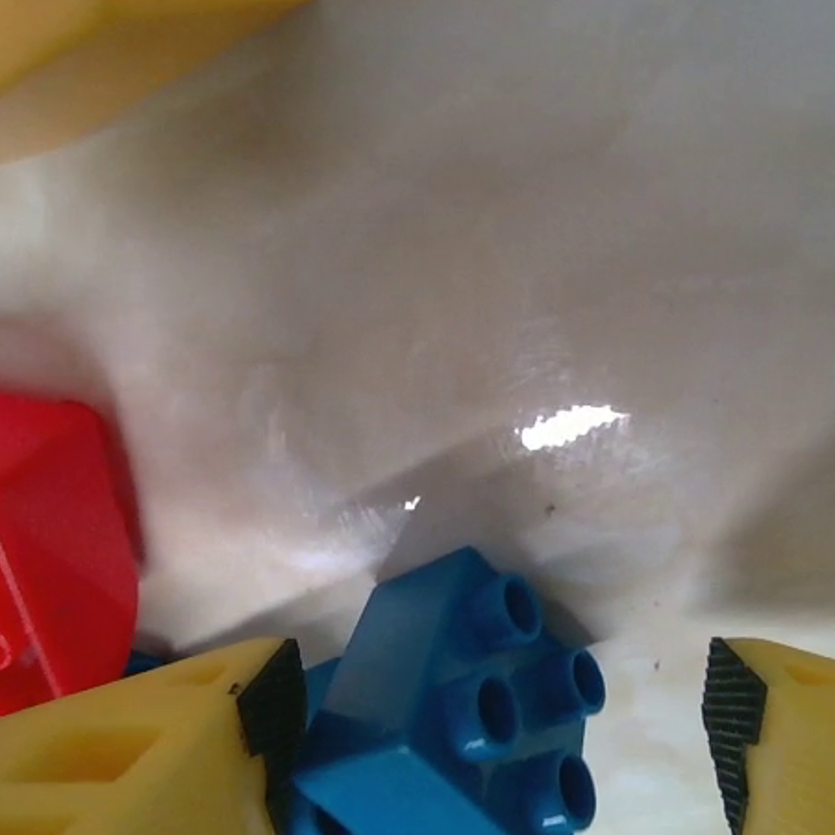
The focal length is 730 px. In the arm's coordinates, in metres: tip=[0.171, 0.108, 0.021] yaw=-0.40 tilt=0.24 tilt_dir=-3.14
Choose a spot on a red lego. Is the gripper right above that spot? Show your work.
Red lego: at (23, 561)
Where the gripper would land: (507, 673)
Offset right in the picture: about -0.059 m
Offset up in the picture: about 0.015 m
Picture right, in the arm's axes = (cos(yaw), sin(yaw)) = (cos(-0.40), sin(-0.40)) = (0.921, -0.389)
Picture up, in the arm's axes = (-sin(yaw), cos(yaw)) = (0.389, 0.921)
Move = offset right * picture right + offset up * picture up = -0.059 * (0.921, -0.389) + 0.015 * (0.389, 0.921) = (-0.049, 0.037) m
New position = tip + move = (0.171, 0.108) + (-0.049, 0.037) = (0.122, 0.145) m
Length of the move = sqrt((-0.049)^2 + 0.037^2) = 0.061 m
Lined up (within 0.02 m)? 0.061 >= 0.02, so no
